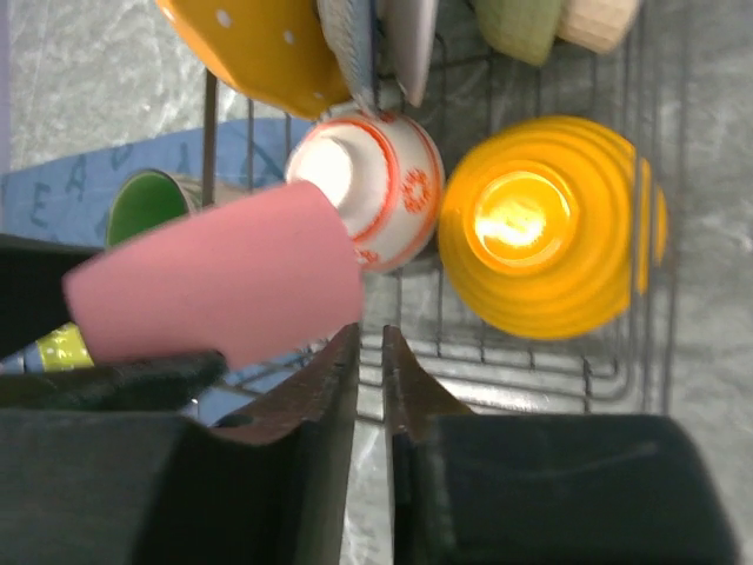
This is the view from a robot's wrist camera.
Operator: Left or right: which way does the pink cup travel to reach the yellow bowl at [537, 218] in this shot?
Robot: right
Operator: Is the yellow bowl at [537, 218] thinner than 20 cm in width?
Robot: yes
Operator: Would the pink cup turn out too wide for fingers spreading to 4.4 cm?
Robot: yes
